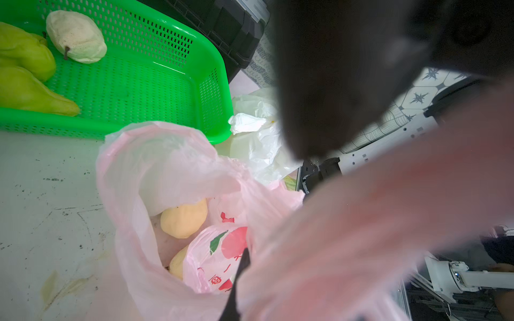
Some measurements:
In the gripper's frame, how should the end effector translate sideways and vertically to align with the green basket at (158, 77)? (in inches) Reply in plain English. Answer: The alignment correction needed for the green basket at (158, 77) in the end effector's frame is 8.6 inches left and 2.0 inches up.
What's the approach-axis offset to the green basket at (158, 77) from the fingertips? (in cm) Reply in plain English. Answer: Measured along the approach axis, the fingertips are short of the green basket at (158, 77) by 38.4 centimeters.
